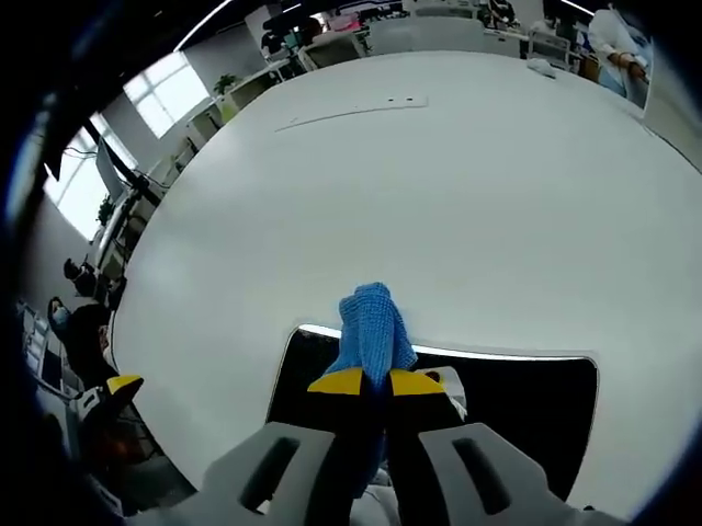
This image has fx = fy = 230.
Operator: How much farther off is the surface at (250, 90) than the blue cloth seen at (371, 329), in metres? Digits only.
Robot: 2.523
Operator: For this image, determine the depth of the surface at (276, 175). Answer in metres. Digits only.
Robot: 0.297
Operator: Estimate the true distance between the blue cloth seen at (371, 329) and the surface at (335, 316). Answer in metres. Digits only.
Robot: 0.061
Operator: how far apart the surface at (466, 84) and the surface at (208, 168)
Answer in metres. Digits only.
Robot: 0.625
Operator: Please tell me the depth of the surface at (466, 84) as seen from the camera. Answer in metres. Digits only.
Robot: 0.333
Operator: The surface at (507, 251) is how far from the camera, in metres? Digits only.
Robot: 0.156
